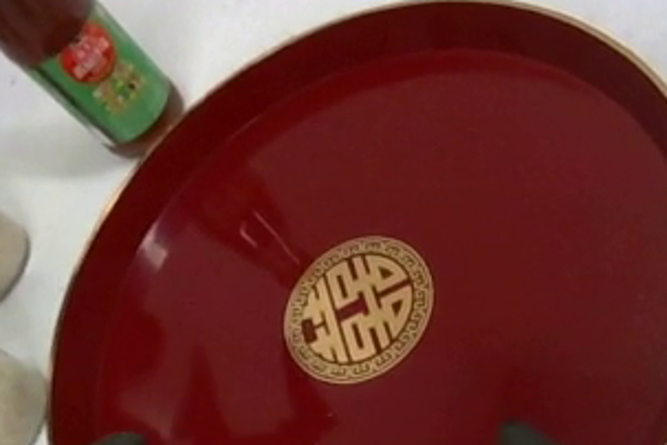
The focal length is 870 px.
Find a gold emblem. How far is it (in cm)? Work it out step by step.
Pixel: (362, 300)
Edge pixels: (293, 353), (425, 265)
Span in pixels = sqrt((425 - 293)^2 + (353 - 265)^2) = 159 px
Real span ≈ 6.9 cm
Depth = focal length * real span / span in pixels = 870 * 6.9 / 159 = 37.8 cm
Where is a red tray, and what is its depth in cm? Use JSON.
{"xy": [436, 228], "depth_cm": 37.8}
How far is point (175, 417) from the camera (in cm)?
39.6
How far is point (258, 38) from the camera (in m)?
0.490
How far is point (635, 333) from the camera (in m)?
0.318
